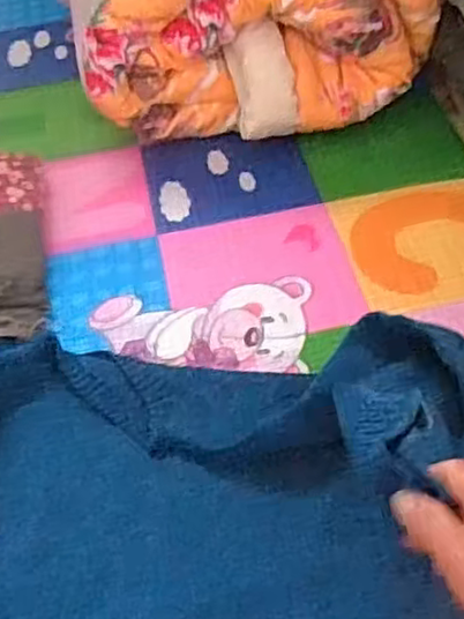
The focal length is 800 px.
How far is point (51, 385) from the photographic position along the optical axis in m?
0.75

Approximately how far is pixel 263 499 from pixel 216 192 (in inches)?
17.55

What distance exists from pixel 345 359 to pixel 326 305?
0.14 meters

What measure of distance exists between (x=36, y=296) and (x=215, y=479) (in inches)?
12.36

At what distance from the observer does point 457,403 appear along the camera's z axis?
0.64 m

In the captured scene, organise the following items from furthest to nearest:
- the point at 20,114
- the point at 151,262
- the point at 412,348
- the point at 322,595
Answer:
the point at 20,114, the point at 151,262, the point at 412,348, the point at 322,595

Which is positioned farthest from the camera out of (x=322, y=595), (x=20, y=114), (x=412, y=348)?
(x=20, y=114)

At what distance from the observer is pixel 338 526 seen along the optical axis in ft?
2.07

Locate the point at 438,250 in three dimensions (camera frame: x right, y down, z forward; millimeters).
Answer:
(226, -65, 874)

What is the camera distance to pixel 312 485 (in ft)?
2.15

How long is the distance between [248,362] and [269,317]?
0.199 ft

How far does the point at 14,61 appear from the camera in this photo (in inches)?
49.46

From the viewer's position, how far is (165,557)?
64.2 centimetres

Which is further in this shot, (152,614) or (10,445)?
(10,445)

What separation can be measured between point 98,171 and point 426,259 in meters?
0.44

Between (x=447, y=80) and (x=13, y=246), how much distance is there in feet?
1.92

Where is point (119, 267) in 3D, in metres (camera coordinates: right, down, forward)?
(-0.126, -0.047, 0.893)

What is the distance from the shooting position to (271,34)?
0.97 m

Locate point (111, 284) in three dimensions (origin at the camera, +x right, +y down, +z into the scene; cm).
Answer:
(-13.3, -2.7, 87.5)

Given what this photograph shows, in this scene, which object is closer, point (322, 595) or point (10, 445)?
point (322, 595)

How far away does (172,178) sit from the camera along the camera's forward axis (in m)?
1.01

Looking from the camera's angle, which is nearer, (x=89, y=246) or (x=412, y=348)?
(x=412, y=348)

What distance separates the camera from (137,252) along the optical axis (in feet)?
2.98
